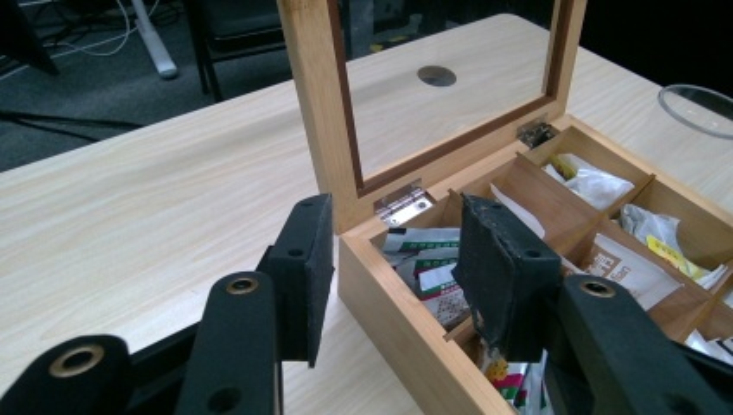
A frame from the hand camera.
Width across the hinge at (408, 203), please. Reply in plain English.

0.7 inches wide.

